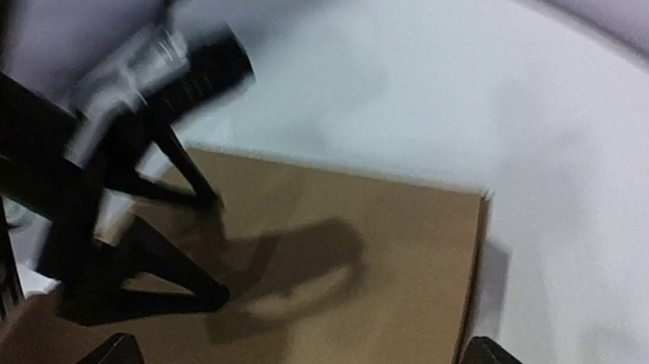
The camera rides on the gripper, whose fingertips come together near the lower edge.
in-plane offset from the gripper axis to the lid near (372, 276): Right: 0.038 m, down: 0.067 m
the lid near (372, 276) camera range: 0.218 m
